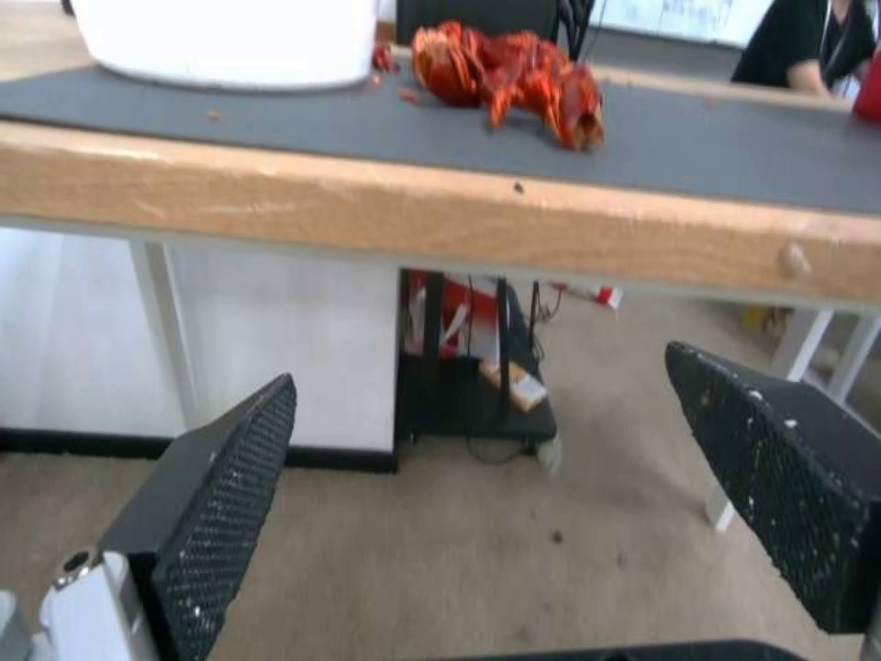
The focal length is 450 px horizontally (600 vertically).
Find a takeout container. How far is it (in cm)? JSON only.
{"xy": [258, 44], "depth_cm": 25.3}
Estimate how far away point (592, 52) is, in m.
2.492
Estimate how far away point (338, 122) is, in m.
0.235
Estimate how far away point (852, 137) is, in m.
0.384
